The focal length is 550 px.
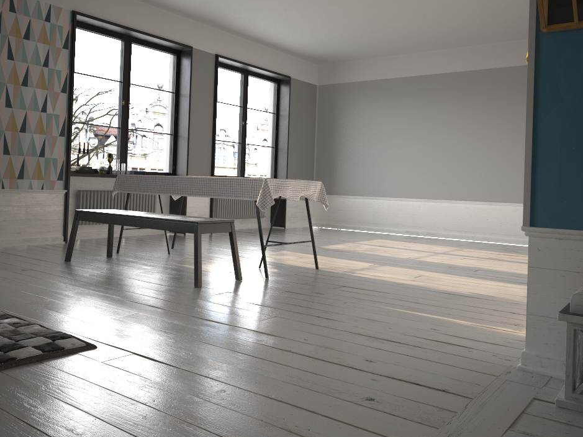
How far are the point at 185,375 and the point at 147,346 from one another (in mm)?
411

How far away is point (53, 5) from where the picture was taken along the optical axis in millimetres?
5858

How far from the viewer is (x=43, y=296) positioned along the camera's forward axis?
340cm

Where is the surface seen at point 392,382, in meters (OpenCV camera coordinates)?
(0.38, 0.62, 2.13)

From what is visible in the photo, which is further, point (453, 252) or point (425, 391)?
point (453, 252)

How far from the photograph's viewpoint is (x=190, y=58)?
7.47 m

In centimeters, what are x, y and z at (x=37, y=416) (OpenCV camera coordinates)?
(-77, 60, 172)

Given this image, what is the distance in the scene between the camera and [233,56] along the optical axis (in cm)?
820

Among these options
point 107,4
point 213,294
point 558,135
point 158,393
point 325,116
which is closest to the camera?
point 158,393

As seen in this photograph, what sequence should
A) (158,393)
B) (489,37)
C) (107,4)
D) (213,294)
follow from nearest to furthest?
(158,393) < (213,294) < (107,4) < (489,37)

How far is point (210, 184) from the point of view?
15.1ft

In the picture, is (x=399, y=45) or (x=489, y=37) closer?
(x=489, y=37)

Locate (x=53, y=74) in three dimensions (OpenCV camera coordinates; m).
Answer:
(-2.62, -1.58, 5.93)

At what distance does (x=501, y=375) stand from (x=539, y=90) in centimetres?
118

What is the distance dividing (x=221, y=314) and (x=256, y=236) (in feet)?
15.7

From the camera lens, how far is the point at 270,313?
319 centimetres

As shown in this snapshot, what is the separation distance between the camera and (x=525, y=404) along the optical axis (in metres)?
1.96

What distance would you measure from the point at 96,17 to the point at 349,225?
5.39m

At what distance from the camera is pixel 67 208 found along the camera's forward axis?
20.2ft

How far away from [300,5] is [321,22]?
0.73m

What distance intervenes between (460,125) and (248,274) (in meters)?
5.36

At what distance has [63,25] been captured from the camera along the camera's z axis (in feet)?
19.6

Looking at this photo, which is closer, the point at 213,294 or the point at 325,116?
the point at 213,294
